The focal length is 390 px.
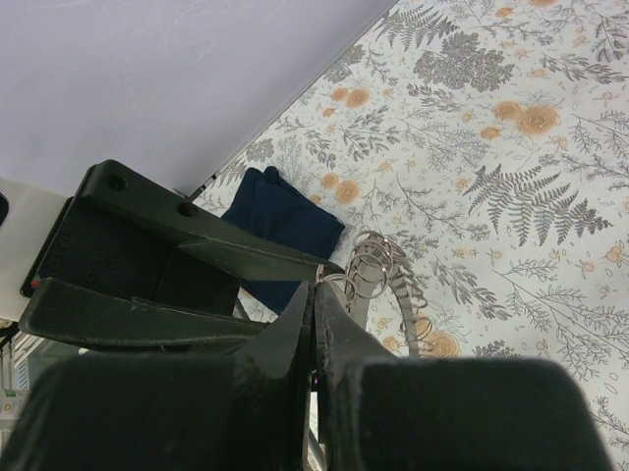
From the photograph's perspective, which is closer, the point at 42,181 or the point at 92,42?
the point at 92,42

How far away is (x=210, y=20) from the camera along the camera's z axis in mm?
624

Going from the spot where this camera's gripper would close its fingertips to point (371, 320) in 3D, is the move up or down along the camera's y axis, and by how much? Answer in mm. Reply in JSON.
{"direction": "down", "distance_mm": 82}

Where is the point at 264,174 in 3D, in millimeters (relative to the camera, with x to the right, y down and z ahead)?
(-87, -108, 629)

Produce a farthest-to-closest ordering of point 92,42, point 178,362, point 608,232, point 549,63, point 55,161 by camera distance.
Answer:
point 55,161 > point 92,42 > point 549,63 > point 608,232 > point 178,362

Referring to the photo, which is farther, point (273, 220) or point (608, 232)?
point (273, 220)

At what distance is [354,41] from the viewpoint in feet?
2.359

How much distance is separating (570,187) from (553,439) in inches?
19.27

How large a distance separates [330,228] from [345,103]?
0.823 ft

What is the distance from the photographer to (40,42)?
1.756ft

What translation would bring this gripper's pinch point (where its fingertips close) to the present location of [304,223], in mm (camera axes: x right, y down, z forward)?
(-19, -42, 400)

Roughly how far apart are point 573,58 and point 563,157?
0.151 meters

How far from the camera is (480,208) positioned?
18.60 inches

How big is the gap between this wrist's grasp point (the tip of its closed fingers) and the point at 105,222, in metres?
0.103

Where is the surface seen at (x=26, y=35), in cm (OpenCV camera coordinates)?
(-40.2, -28.1, 52.4)

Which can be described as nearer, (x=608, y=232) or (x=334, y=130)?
(x=608, y=232)

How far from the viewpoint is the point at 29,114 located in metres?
0.582

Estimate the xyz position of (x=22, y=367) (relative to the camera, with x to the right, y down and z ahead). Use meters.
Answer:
(-0.617, 0.266, 0.793)

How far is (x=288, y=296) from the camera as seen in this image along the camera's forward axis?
1.746ft

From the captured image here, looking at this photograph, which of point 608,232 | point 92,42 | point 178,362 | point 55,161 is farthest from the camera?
point 55,161

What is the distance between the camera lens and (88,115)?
624 mm

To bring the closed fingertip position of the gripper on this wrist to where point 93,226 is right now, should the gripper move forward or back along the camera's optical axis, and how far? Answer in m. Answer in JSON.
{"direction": "forward", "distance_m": 0.022}

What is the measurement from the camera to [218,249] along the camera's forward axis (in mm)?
184

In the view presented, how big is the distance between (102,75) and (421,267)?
56.3cm

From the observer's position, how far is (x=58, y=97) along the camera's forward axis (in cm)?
58.7

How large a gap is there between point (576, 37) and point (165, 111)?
0.640 meters

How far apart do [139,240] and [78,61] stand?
0.543m
